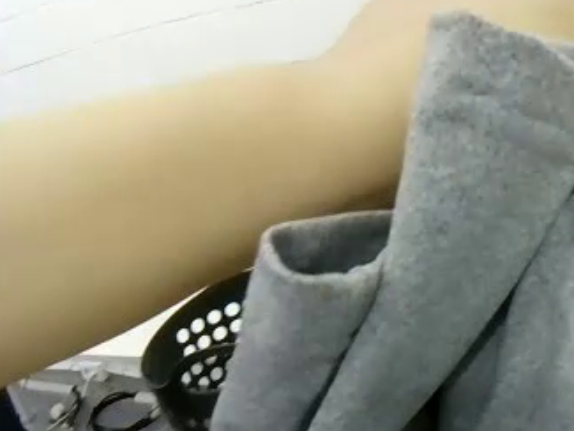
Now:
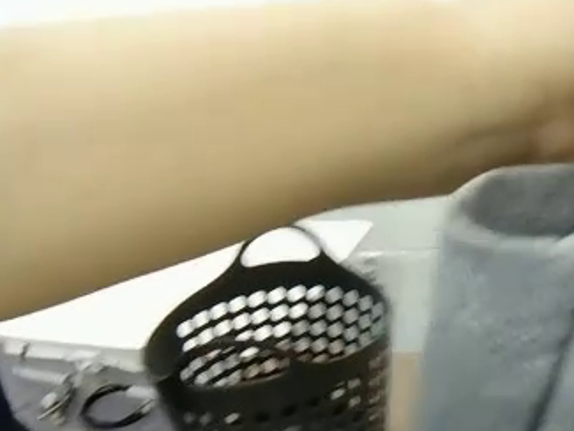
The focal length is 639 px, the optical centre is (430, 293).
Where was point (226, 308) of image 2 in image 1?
[222, 313]
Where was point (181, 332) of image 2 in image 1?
[180, 339]
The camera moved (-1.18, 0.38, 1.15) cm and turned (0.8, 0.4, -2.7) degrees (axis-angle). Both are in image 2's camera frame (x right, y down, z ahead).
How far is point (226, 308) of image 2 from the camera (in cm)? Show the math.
Match in image 1: (222, 313)
Lens distortion: too large to triangulate
Depth by eye: about 67.6 cm
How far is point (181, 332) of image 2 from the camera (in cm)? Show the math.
Match in image 1: (180, 339)
Lens distortion: too large to triangulate
Depth by eye: about 62.1 cm
